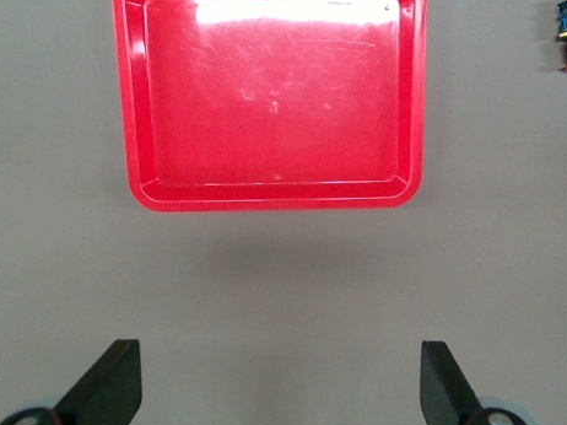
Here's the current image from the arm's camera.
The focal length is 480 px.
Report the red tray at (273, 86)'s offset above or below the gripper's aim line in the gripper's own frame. You'd move 125 mm up.
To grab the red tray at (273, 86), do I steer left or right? Left, no doubt.
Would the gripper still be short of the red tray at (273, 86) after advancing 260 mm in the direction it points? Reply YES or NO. YES
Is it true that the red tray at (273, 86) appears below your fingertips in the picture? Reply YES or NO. NO.
